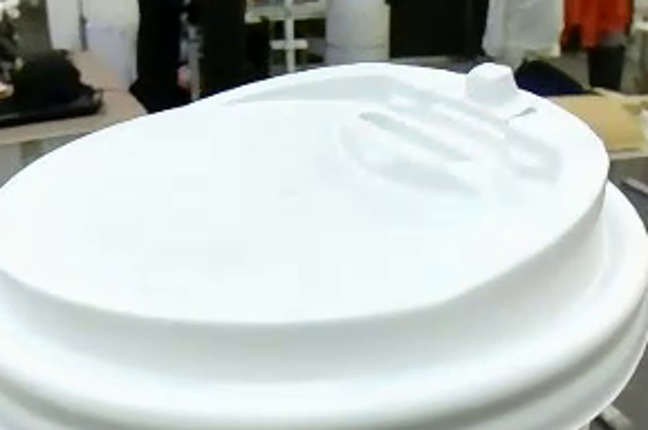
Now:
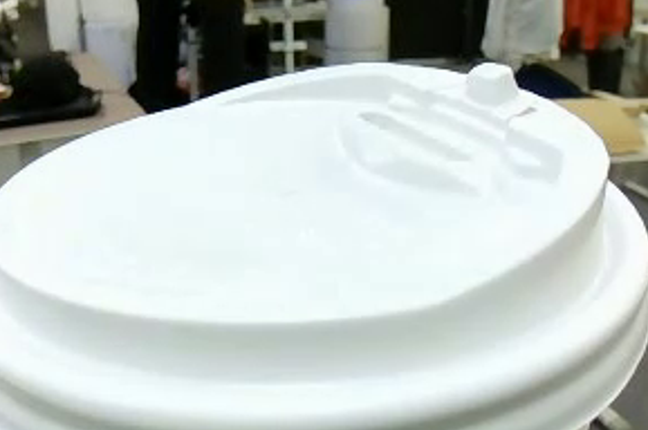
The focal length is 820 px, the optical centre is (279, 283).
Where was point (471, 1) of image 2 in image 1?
out of view
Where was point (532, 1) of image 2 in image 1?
out of view
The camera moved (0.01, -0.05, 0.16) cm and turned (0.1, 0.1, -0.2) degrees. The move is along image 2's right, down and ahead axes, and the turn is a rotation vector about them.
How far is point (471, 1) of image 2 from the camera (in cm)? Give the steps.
Match in image 1: out of view, so can't triangulate
Depth ≈ 690.8 cm
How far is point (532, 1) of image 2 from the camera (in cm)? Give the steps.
Match in image 1: out of view, so can't triangulate
Depth ≈ 327.4 cm
